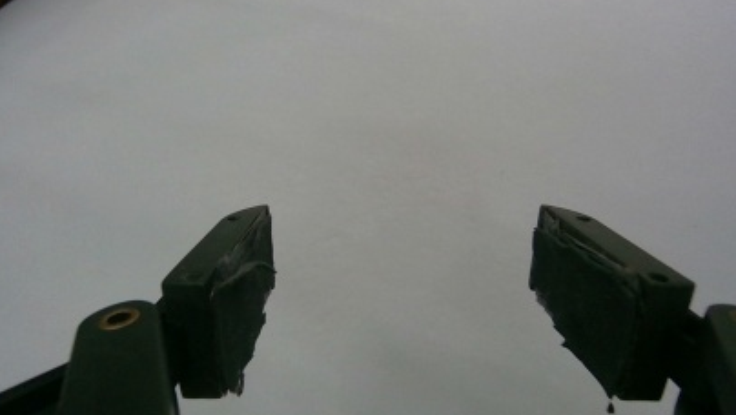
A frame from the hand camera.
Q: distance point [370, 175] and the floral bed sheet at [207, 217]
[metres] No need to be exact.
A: not in frame
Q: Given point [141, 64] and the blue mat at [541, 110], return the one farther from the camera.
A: not visible
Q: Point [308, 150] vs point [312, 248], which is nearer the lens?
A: point [312, 248]
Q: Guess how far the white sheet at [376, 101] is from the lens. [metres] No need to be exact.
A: 0.24 m
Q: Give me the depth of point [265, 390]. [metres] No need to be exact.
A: 0.16 m
